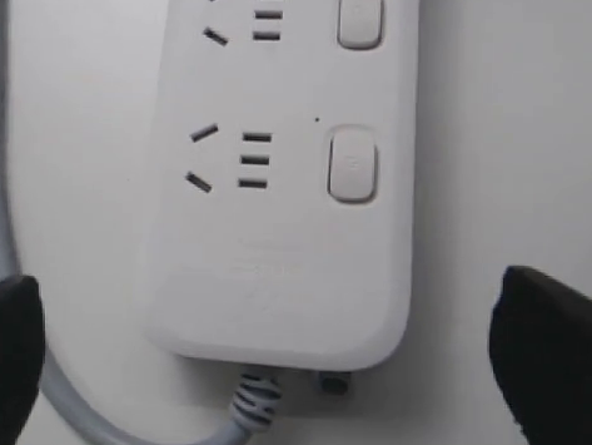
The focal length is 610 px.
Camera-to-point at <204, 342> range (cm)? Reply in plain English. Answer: 14.6 centimetres, roughly.
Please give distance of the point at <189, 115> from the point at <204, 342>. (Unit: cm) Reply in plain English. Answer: Somewhere around 5.8 centimetres.
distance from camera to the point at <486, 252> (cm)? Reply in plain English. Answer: 18.3 centimetres, roughly.
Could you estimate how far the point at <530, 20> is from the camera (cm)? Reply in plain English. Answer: Close to 19.5 centimetres.
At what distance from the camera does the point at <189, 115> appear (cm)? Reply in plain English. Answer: Around 15.9 centimetres.
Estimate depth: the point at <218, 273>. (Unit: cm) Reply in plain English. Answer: Depth: 14.9 centimetres.
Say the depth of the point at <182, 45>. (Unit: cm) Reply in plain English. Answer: The point at <182, 45> sits about 16.4 centimetres away.
